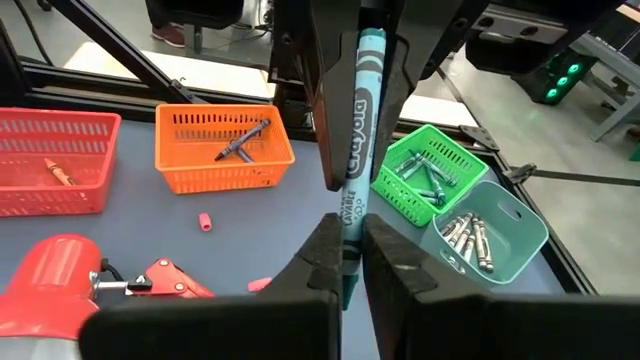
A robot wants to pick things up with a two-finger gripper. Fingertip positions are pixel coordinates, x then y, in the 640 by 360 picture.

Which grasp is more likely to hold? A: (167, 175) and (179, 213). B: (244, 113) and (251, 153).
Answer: B

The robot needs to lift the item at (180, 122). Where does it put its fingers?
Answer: [[256, 145], [299, 155]]

